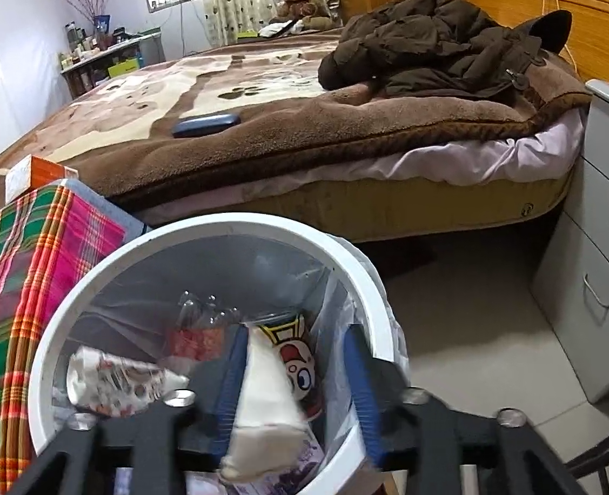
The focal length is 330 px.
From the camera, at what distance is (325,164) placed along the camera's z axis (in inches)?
20.61

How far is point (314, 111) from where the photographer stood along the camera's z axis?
530 millimetres

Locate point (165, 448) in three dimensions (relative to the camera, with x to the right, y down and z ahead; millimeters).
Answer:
(-29, 43, 58)

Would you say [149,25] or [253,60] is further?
[149,25]

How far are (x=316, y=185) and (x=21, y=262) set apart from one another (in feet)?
1.442

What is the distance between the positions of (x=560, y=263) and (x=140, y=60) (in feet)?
8.335

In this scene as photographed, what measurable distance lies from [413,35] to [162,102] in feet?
2.317

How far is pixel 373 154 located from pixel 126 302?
1.391 ft

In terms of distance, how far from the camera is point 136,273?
253mm

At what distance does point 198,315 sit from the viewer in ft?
0.774

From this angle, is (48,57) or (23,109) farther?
(48,57)

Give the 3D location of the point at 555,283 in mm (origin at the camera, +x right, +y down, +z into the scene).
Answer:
(603, 82, 631)

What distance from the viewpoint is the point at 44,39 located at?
1464mm

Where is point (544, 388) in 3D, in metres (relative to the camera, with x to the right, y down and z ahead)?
(0.546, 0.313, 0.557)

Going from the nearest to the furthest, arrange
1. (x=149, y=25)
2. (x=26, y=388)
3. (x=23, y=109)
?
1. (x=26, y=388)
2. (x=23, y=109)
3. (x=149, y=25)

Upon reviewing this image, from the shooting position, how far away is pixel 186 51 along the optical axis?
7.150 feet

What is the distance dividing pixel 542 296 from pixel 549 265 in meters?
0.095

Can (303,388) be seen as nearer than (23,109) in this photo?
Yes

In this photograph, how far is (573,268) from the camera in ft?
1.834

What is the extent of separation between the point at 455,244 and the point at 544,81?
54.8cm

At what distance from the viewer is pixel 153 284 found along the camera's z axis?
26.5 centimetres

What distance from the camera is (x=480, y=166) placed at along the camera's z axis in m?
0.524

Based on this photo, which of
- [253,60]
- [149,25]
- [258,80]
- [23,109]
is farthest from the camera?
[149,25]
